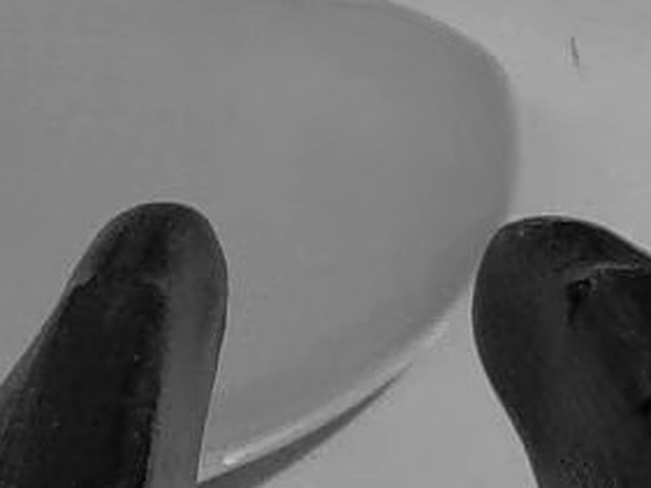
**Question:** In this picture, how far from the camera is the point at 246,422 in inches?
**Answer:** ~6.1 inches

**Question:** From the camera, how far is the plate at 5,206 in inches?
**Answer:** ~8.2 inches

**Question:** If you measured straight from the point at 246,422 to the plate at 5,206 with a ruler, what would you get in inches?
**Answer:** ~3.5 inches

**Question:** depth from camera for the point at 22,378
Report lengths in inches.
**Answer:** ~2.8 inches

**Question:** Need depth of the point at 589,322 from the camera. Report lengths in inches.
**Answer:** ~3.1 inches

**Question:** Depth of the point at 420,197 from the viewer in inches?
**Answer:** ~8.7 inches

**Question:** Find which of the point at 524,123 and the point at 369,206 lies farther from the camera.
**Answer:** The point at 524,123

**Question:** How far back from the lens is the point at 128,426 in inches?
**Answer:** ~2.6 inches

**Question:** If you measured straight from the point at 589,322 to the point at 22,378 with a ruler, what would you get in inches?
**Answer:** ~1.8 inches

